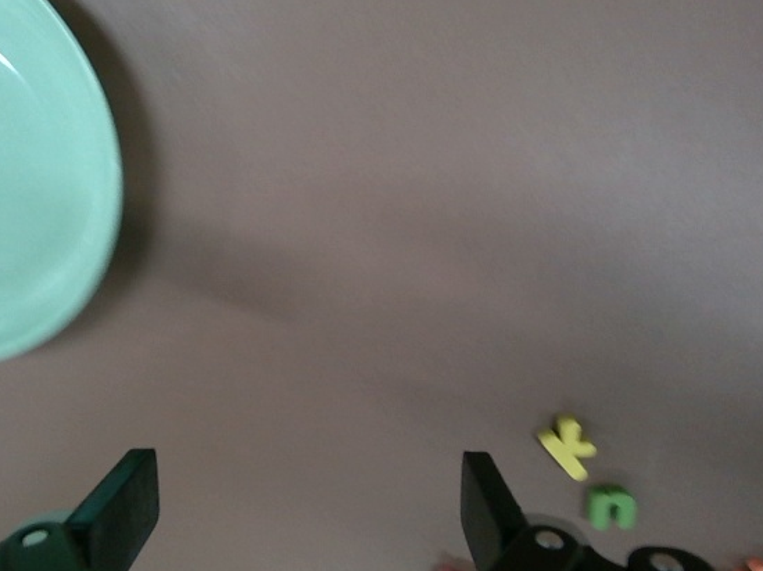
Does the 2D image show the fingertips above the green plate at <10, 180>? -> No.
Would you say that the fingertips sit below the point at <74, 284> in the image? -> Yes.
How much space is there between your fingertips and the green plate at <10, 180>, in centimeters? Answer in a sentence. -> Distance from the claw tips to the green plate at <10, 180> is estimated at 21.0 centimeters.
